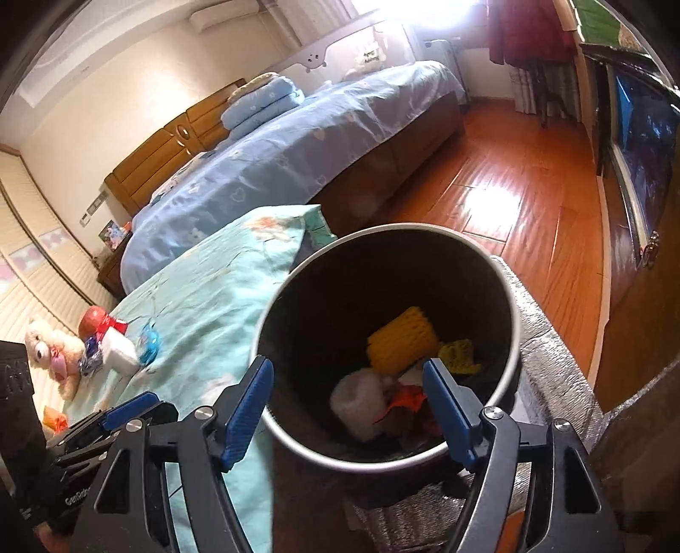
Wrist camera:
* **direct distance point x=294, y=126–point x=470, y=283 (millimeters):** 694
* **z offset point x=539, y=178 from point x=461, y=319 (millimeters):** 579
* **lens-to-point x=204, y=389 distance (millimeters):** 169
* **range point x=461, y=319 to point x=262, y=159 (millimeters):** 610
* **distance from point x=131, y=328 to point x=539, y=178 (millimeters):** 1421
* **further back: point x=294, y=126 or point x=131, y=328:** point x=294, y=126
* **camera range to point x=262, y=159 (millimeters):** 598
